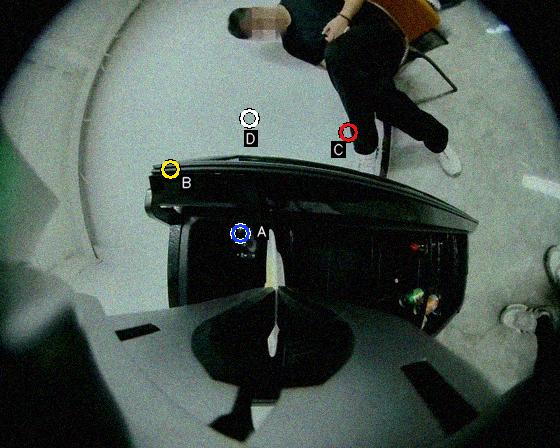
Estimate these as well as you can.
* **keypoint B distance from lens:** 0.103m
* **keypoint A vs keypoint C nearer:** keypoint A
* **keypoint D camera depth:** 0.621m
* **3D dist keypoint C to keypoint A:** 0.901m
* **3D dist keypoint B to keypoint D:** 0.750m
